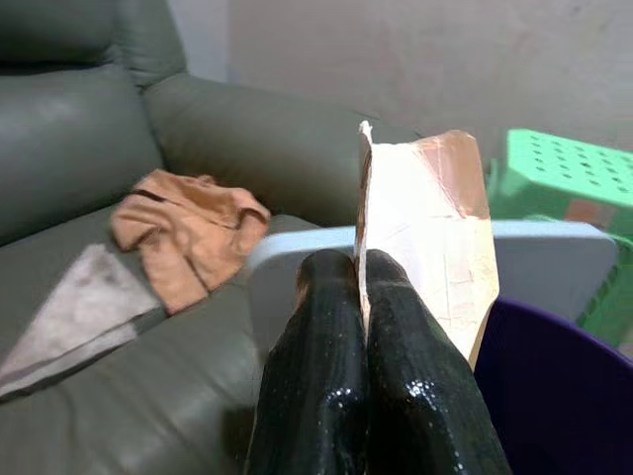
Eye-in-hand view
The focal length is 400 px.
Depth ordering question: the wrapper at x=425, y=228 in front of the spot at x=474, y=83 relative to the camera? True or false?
true
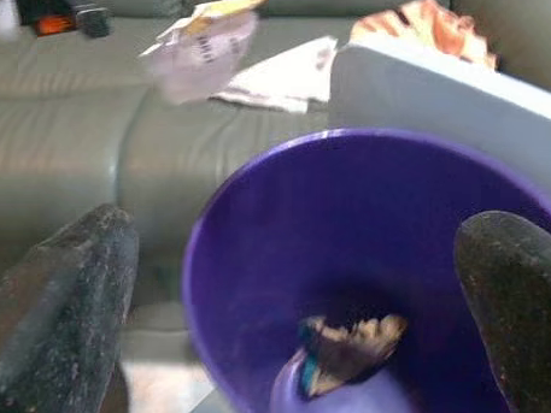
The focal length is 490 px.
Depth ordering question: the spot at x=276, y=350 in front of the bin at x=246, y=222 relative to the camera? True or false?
false
